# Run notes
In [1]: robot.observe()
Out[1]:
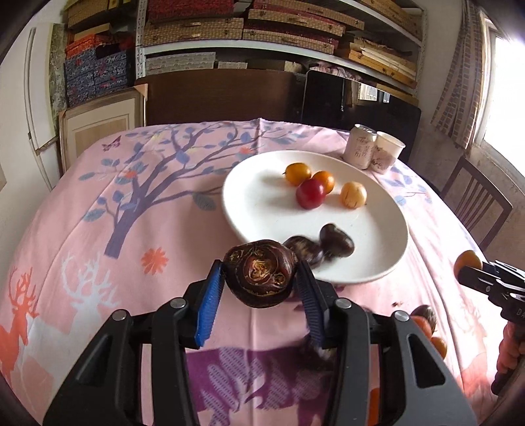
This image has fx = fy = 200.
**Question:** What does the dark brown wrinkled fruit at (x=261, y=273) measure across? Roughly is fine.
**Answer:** The dark brown wrinkled fruit at (x=261, y=273): about 4 centimetres.

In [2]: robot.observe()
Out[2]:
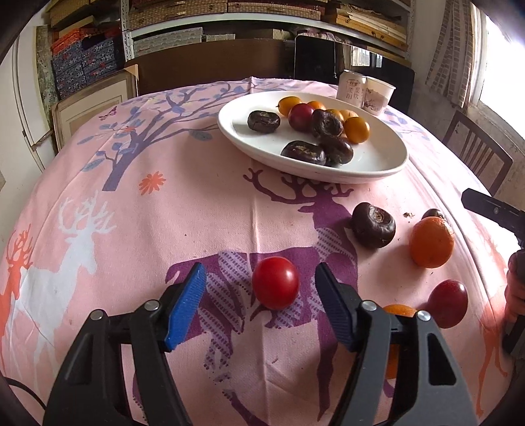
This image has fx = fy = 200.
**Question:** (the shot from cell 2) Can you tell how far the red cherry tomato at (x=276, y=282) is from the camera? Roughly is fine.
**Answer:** 10 centimetres.

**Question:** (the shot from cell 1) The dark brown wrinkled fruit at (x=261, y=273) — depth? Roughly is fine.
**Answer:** That's 11 centimetres.

